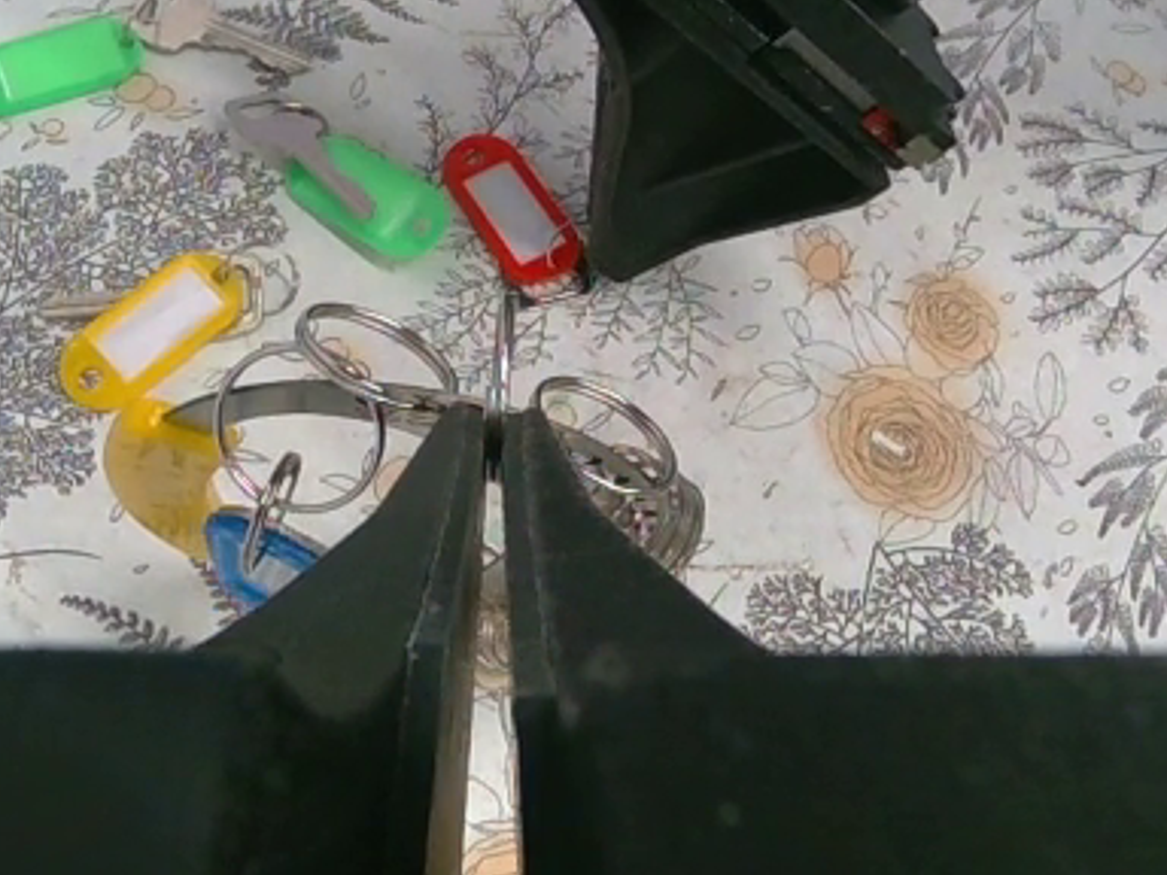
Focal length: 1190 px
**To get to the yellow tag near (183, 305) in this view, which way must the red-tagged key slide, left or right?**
Left.

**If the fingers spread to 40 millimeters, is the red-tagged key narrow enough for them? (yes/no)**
Yes.

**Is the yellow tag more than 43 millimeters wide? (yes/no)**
No.

